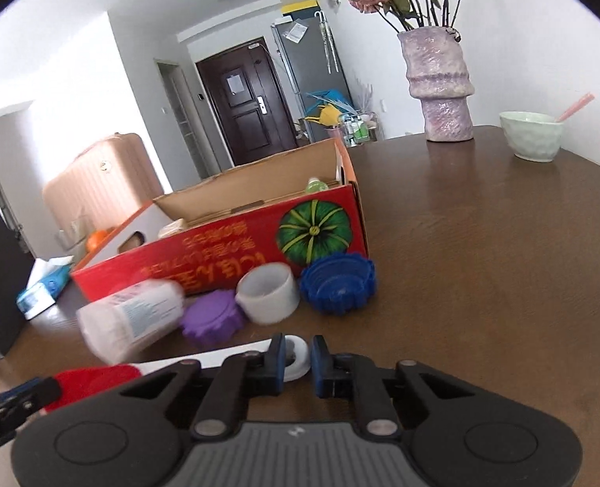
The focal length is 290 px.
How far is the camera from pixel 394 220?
0.29 m

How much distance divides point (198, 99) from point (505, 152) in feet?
14.98

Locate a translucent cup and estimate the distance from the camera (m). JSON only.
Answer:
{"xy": [267, 292], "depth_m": 0.211}

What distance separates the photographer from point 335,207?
8.32 inches

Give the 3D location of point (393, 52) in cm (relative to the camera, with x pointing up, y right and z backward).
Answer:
(95.5, 45.3, -116.3)

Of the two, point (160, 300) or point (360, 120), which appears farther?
point (360, 120)

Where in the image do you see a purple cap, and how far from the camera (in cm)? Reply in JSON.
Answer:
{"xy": [213, 318], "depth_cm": 20.6}

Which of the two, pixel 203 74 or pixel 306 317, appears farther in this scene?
pixel 203 74

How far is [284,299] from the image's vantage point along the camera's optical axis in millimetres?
203

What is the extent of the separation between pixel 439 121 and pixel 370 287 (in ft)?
1.56

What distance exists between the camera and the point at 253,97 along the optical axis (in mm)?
4346

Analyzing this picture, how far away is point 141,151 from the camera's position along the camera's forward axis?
0.63 m

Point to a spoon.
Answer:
(577, 106)

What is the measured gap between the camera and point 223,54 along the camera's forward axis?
12.971 feet

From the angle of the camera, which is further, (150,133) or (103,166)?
(150,133)

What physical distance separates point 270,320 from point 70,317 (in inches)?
14.29

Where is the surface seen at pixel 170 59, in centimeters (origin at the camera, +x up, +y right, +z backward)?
(263.6, -178.0, -319.8)

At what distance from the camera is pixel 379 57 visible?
4.620 feet

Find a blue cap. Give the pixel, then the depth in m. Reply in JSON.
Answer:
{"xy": [338, 282], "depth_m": 0.194}

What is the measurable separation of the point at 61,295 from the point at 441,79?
858 millimetres

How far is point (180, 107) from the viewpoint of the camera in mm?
3417
